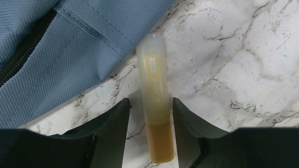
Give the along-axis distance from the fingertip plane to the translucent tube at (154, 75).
1.1 centimeters
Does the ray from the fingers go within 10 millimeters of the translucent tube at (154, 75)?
No
